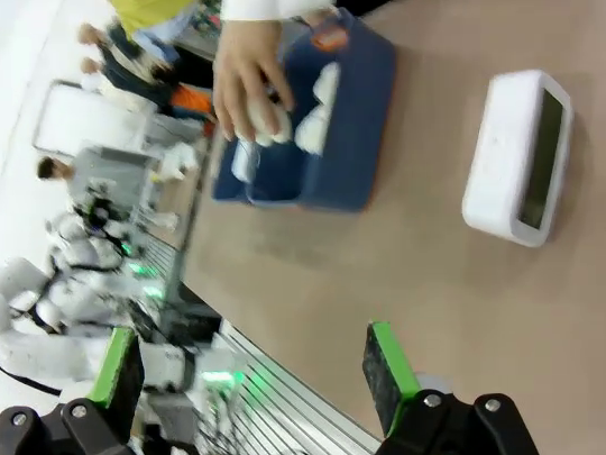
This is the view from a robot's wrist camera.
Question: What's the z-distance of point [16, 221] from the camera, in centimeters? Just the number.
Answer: 387.8

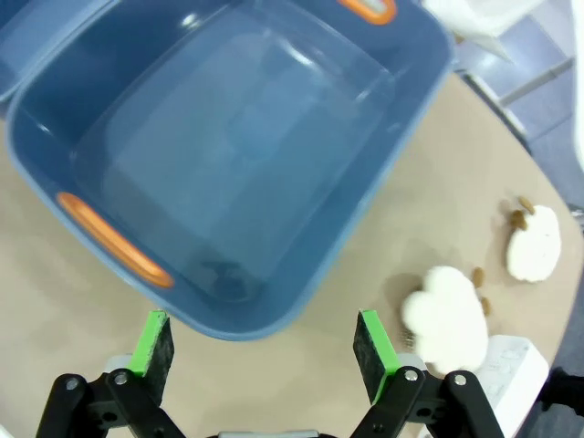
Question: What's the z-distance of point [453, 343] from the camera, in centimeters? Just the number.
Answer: 23.4

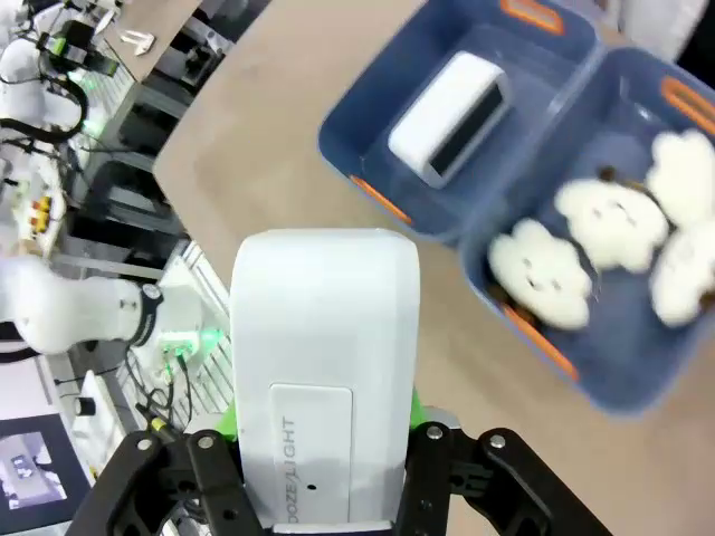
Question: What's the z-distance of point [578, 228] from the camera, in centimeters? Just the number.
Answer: 31.5

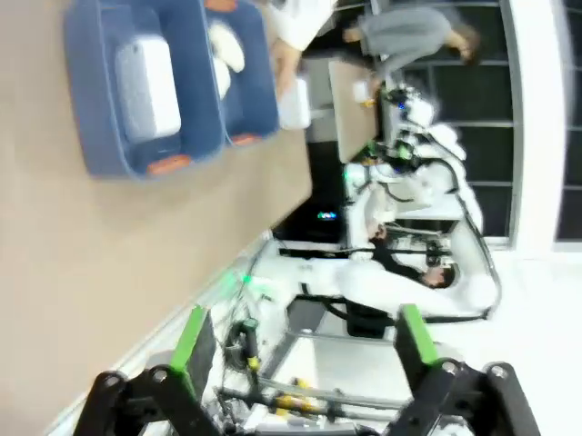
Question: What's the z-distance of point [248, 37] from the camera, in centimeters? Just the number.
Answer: 58.9

